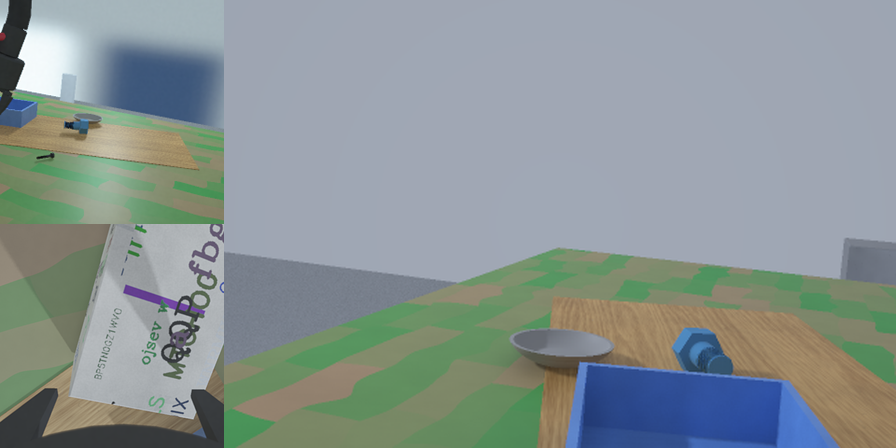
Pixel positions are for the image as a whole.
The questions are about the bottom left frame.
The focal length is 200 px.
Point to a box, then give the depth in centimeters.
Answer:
(162,312), 9.7 centimeters

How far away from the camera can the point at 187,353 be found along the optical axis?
0.340 ft

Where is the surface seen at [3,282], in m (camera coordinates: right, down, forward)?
(-0.074, -0.036, 0.143)

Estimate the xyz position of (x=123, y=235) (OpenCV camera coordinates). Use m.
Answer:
(0.005, -0.043, 0.087)

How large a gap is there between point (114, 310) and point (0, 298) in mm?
95

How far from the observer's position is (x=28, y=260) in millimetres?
142

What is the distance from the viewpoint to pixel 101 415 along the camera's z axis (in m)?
0.174

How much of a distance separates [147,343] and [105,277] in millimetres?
37

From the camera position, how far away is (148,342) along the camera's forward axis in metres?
0.099

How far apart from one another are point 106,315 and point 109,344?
1.4 cm

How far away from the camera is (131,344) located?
9.8 centimetres

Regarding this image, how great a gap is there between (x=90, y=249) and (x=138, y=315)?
7.7cm

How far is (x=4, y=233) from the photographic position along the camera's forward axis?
13.7 centimetres

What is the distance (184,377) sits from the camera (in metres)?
0.106

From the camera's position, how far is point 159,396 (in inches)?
4.21
